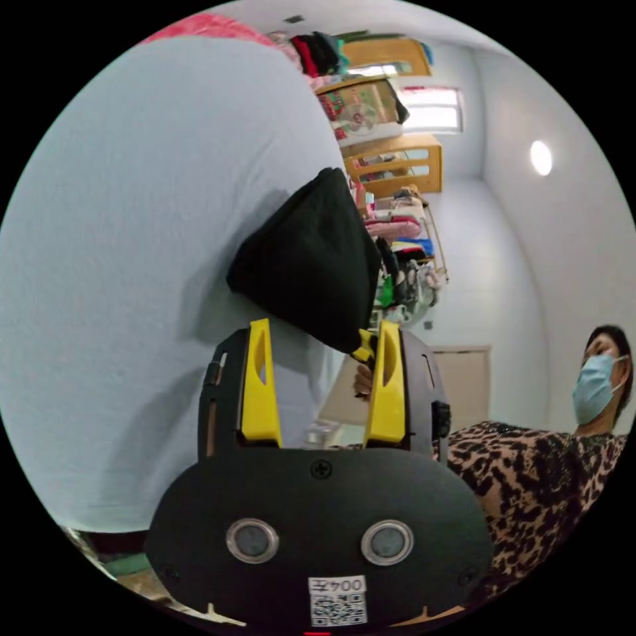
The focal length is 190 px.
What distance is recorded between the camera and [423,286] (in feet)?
6.602

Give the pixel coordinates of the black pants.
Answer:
(308, 258)

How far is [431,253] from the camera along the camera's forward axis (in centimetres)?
209.3

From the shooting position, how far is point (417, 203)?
2262mm

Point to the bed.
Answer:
(119, 232)
